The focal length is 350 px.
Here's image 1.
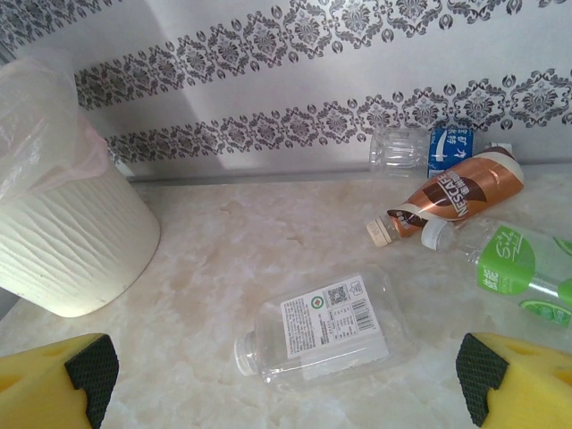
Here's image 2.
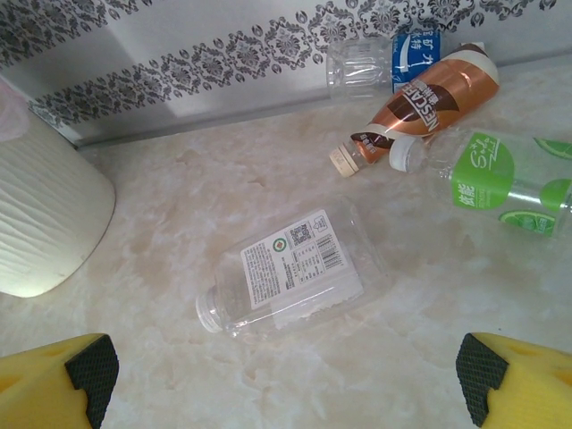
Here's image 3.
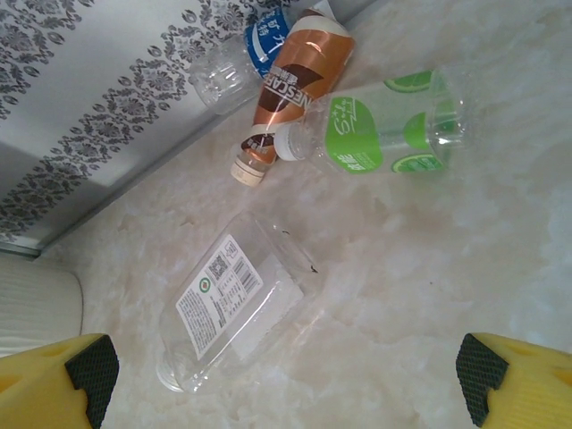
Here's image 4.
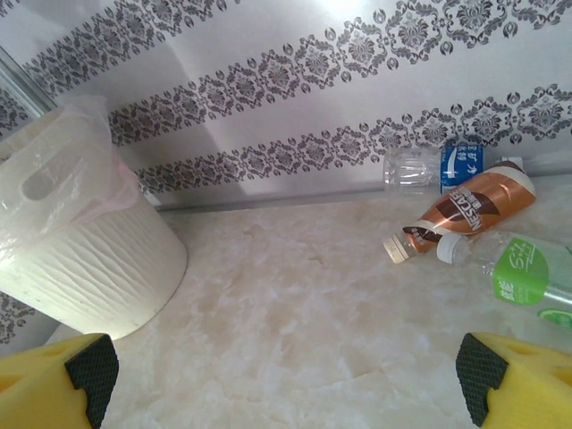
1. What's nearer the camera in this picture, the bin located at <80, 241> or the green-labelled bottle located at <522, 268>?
green-labelled bottle
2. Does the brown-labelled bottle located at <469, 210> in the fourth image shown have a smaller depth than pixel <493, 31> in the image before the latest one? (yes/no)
No.
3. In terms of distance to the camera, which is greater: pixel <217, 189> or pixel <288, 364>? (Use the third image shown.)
pixel <217, 189>
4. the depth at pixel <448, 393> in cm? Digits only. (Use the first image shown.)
29.0
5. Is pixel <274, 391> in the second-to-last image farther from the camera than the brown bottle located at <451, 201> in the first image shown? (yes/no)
No.
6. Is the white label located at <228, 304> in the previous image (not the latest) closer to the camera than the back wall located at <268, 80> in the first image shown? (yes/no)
Yes.
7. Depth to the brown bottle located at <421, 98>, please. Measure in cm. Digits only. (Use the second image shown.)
31.7
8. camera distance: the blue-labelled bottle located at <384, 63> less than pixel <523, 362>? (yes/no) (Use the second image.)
No.
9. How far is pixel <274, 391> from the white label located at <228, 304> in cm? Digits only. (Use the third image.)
8.2
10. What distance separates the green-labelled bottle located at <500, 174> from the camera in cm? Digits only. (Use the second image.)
24.6
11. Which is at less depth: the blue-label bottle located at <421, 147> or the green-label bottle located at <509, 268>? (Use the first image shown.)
green-label bottle
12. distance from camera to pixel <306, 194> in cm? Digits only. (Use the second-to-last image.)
32.3
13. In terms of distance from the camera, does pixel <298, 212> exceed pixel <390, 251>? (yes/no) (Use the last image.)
Yes.
